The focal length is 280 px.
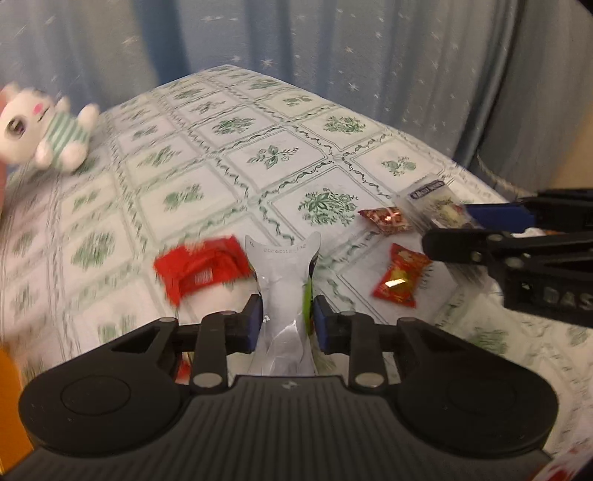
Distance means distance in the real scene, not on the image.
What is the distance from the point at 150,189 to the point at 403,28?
0.87 metres

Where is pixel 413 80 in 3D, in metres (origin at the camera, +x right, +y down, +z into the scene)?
(0.448, -0.555, 0.809)

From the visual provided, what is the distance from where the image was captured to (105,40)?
0.33m

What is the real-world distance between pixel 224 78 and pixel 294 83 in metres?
0.29

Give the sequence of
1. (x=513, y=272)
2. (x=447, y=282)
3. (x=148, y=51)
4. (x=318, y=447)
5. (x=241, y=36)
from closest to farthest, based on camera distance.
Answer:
(x=318, y=447)
(x=513, y=272)
(x=447, y=282)
(x=148, y=51)
(x=241, y=36)

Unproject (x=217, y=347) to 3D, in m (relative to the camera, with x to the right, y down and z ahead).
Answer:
(-0.021, 0.034, 0.075)

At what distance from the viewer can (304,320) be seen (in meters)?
0.14

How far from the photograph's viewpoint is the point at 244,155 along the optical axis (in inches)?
10.89

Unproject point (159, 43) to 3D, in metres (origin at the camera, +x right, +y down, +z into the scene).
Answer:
(-0.273, -0.405, 0.433)

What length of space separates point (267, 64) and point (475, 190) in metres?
0.59

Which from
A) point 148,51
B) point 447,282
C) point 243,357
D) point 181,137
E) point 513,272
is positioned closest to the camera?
point 513,272

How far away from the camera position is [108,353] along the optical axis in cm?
6.2

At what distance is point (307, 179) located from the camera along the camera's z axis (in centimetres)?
25.3

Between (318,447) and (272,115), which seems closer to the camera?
(318,447)

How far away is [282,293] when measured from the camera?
5.75 inches

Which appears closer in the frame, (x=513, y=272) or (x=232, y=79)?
(x=513, y=272)

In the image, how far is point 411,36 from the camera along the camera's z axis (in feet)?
2.18

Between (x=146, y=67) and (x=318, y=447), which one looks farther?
(x=146, y=67)

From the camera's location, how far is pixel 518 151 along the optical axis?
73.2 centimetres

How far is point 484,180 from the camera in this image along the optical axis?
914mm

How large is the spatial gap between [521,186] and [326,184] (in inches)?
40.44

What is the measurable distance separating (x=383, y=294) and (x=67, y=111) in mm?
448

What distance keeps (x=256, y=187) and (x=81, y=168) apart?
0.26 meters
